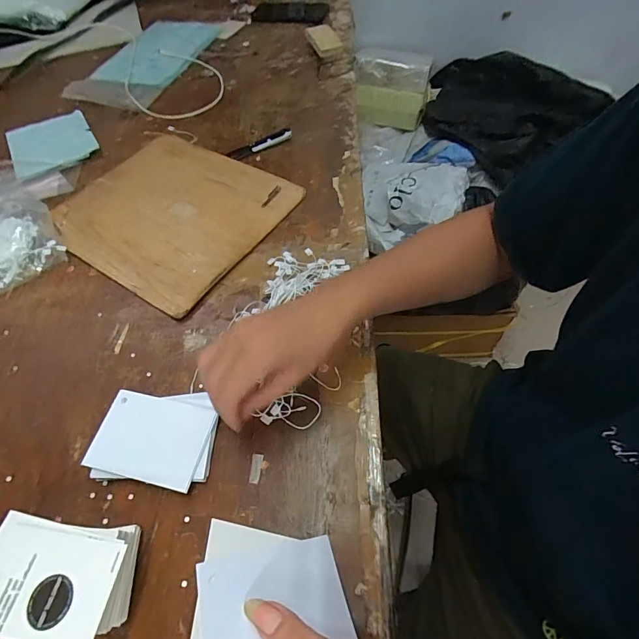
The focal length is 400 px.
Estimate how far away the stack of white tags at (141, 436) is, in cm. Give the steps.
Edge pixels: (91, 442), (210, 442)
Real size ≈ 10.7 cm
Size in pixels = 210 - 91 = 119 px
Distance from the camera = focal length × real size / size in pixels = 400 × 10.7 / 119 = 36.0 cm
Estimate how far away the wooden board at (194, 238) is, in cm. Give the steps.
Edge pixels: (52, 218), (304, 191)
Real size ≈ 34.0 cm
Size in pixels = √((304 - 52)² + (218 - 191)²) = 253 px
Distance from the camera = focal length × real size / size in pixels = 400 × 34.0 / 253 = 53.8 cm
